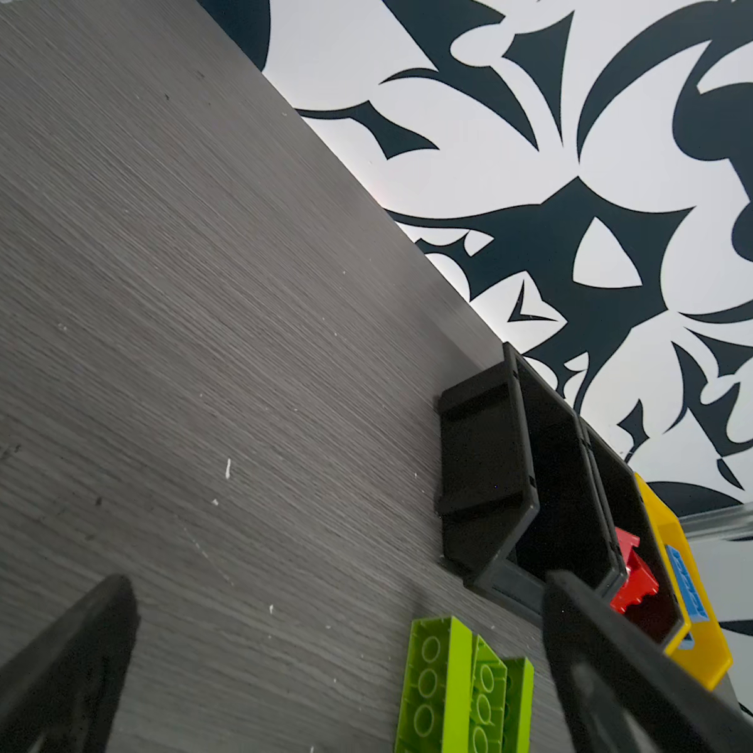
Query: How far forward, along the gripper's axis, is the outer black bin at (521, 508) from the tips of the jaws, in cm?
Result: 13.9 centimeters from the fingertips.
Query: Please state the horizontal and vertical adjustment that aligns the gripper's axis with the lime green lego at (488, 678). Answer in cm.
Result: To line the gripper up with the lime green lego at (488, 678) in its own frame, it should move 9.7 centimeters right and 19.2 centimeters down.
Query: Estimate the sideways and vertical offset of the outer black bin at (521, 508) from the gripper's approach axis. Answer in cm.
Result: The gripper should go 12.3 centimeters right and 11.3 centimeters down.
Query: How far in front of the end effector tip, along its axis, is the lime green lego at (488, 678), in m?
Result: It's 0.086 meters.
